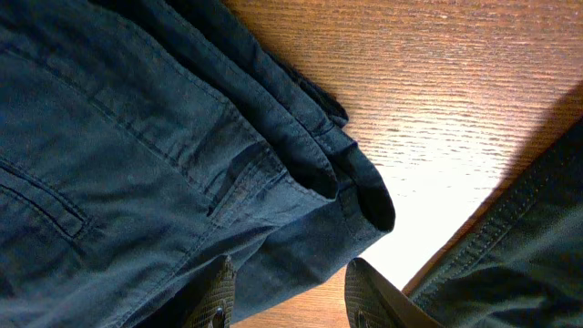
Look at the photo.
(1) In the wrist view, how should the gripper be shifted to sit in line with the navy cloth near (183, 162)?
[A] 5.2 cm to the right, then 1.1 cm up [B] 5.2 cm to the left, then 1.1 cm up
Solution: B
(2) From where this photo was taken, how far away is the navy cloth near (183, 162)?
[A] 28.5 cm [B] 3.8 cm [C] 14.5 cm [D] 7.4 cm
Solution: C
